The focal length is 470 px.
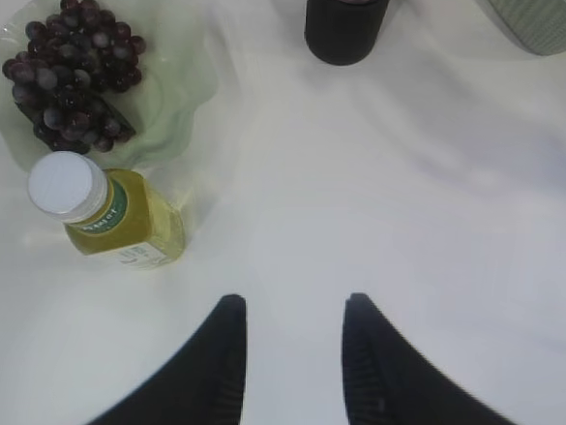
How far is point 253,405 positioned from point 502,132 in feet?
1.219

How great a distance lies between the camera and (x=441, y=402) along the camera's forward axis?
74mm

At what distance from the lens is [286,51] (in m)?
0.521

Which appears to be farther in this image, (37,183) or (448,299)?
(448,299)

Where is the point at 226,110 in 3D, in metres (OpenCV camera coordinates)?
(-0.060, -0.108, 0.506)

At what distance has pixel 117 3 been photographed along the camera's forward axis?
0.494 m

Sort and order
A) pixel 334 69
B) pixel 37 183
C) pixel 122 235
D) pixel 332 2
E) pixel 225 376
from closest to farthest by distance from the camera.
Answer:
1. pixel 225 376
2. pixel 37 183
3. pixel 122 235
4. pixel 332 2
5. pixel 334 69

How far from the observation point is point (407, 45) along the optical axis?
52.3 centimetres

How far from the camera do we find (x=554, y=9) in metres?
0.446

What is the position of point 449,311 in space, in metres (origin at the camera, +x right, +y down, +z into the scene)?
(0.160, 0.094, 0.460)

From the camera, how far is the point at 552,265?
470mm

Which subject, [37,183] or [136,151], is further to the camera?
[136,151]

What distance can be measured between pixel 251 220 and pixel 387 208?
0.455 ft

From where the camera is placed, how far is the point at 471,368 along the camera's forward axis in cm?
45.0

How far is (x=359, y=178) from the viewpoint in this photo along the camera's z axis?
1.605 feet

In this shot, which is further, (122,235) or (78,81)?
(78,81)

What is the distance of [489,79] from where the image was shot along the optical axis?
514 millimetres

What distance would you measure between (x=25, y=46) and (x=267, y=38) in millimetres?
244

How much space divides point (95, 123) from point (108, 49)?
85 mm

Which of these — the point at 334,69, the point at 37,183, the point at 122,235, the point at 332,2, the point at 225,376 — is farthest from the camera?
the point at 334,69

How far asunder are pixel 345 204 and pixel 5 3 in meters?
0.439

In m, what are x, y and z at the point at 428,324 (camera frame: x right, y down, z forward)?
(0.138, 0.107, 0.458)

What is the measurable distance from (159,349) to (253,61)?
312 millimetres
